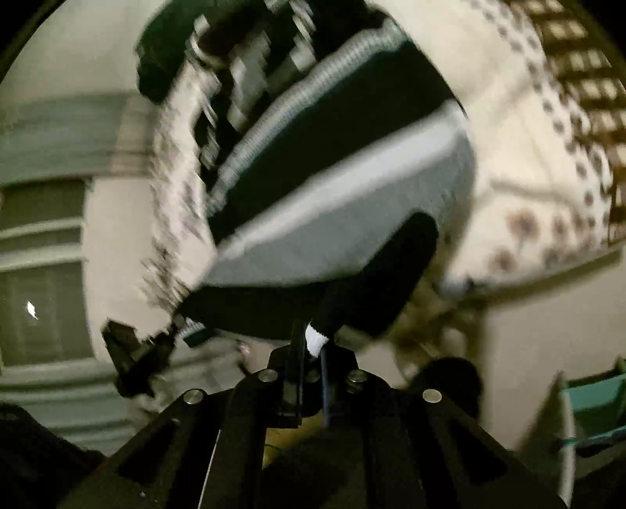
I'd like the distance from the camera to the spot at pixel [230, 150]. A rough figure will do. 391 millimeters
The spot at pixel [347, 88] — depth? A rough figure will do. 206 millimeters
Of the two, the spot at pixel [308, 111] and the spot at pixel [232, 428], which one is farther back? the spot at pixel [308, 111]
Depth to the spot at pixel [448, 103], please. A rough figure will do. 143 millimeters
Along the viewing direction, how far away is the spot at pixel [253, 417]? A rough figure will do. 61 millimeters
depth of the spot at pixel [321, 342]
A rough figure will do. 100 millimeters
